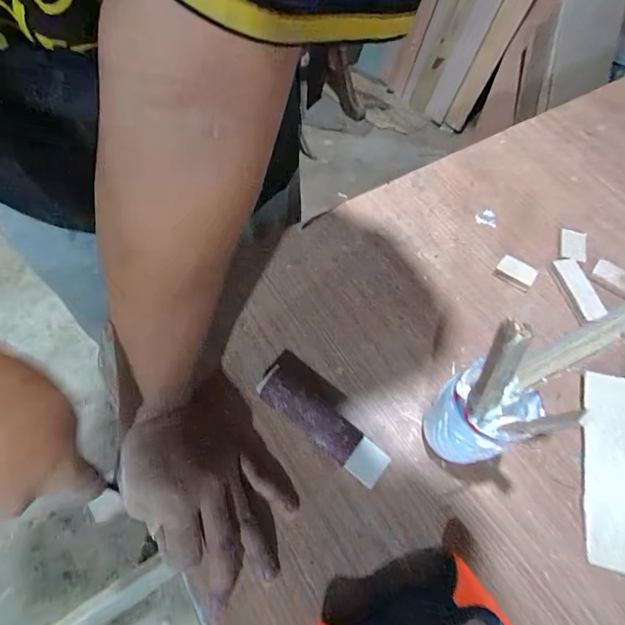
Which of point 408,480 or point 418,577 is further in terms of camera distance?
point 408,480

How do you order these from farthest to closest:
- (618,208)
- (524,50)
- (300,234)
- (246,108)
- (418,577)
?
1. (524,50)
2. (618,208)
3. (300,234)
4. (418,577)
5. (246,108)

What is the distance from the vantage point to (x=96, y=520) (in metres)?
0.955

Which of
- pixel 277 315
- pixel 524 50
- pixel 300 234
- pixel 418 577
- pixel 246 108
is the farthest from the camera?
pixel 524 50

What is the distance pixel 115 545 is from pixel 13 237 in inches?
31.13

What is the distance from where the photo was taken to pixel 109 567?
904mm

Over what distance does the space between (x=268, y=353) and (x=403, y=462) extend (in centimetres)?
16.1

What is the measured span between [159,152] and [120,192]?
3.2 cm

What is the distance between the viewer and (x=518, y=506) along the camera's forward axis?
1.106 ft

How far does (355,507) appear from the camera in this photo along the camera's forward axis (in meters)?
0.329

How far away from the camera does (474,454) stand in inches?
12.08

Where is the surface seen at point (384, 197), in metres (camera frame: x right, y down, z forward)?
(0.093, -0.148, 0.509)

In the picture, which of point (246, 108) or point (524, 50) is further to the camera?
point (524, 50)

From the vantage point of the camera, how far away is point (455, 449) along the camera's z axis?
1.027ft

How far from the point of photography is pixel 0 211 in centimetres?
43.6

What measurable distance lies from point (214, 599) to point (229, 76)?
0.325 m

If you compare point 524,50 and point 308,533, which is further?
point 524,50

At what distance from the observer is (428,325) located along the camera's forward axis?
1.364 ft

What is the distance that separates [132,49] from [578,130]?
63.3 cm

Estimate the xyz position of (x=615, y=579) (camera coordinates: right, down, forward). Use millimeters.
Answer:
(241, 212, 312)

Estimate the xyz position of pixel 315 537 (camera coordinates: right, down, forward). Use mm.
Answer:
(3, 183, 319)

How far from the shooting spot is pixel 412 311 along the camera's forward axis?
0.425m

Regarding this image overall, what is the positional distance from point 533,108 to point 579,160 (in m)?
1.073
